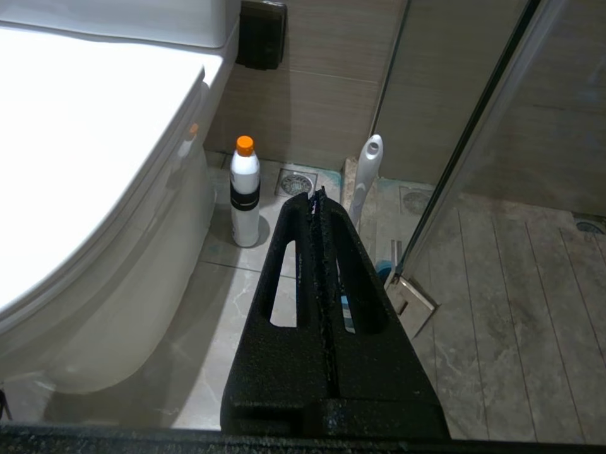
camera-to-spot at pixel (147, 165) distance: 43 cm
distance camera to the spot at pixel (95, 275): 40 cm
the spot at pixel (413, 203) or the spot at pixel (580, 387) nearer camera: The spot at pixel (413, 203)
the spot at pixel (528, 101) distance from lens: 34 cm
